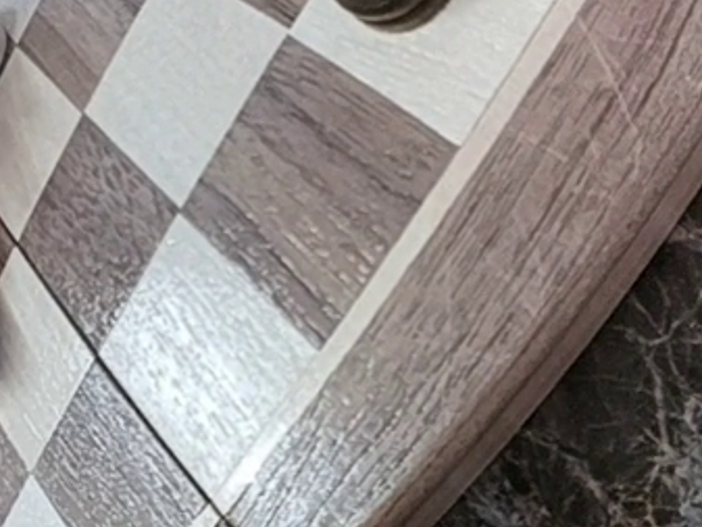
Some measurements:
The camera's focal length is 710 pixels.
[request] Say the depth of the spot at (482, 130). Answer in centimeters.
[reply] 7.9
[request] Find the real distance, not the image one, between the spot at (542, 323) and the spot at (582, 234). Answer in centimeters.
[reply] 1.0
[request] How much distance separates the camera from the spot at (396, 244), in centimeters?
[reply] 8.3
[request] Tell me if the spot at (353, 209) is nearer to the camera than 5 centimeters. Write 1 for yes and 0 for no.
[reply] 0
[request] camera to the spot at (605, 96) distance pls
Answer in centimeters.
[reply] 7.2
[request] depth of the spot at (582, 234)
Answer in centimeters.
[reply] 7.2
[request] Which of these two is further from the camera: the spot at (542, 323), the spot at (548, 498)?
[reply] spot at (548, 498)
